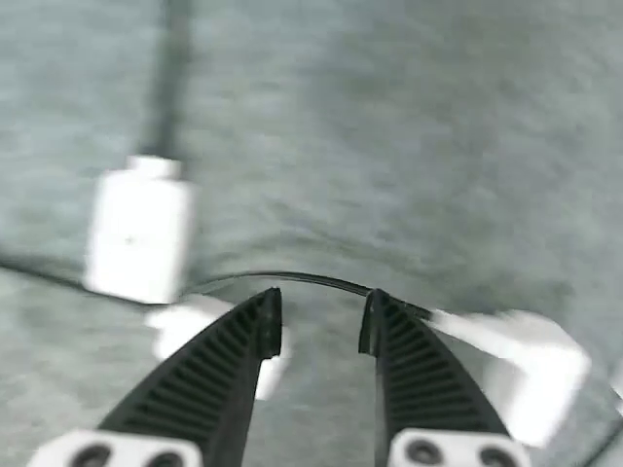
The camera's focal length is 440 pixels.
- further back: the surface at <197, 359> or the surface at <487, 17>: surface at <487, 17>
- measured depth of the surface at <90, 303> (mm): 202
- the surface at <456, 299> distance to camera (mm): 202
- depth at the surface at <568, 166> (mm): 186
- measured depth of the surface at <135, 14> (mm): 170
